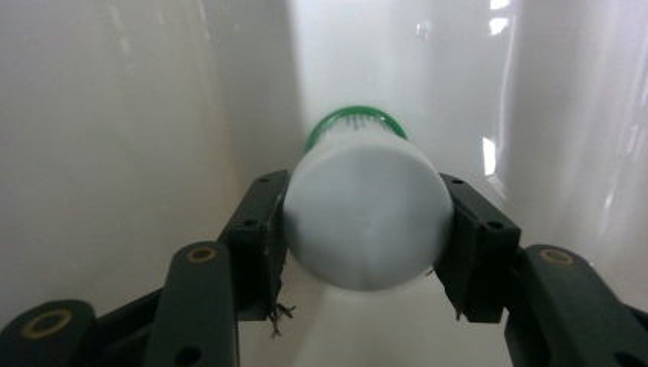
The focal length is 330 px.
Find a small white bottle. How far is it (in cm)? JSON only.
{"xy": [367, 204], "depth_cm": 7.8}
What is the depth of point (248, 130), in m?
0.133
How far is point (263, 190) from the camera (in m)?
0.091
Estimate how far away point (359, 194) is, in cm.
7.8
